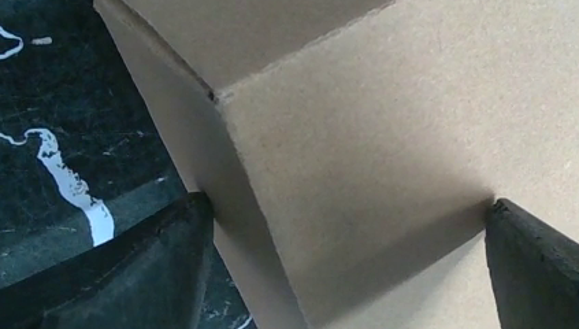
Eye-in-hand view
How far from the camera would you say pixel (x=508, y=28) is in centimetres?
11.2

Can you see whether pixel (x=346, y=124) or pixel (x=199, y=262) is farther from the camera?
pixel (x=199, y=262)

What's the length of the vector from pixel (x=193, y=32) to pixel (x=199, y=262) in centimetres?
5.9

I want to know how far pixel (x=519, y=81) is from the camera. In centimetres, please.
12.2

in the picture how much farther away pixel (x=330, y=296) is than pixel (x=193, y=32)
In centimetres, please.
2.5

What distance is pixel (x=164, y=107) from the camera at in centimetres?
12.5

